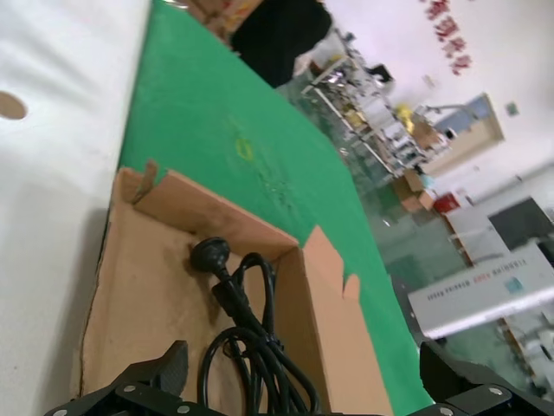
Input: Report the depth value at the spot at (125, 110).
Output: I'd say 14.3 inches.
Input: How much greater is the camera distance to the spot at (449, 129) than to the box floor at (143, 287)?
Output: The spot at (449, 129) is 205.3 inches farther back.
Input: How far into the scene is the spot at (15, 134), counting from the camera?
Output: It's about 10.0 inches away.
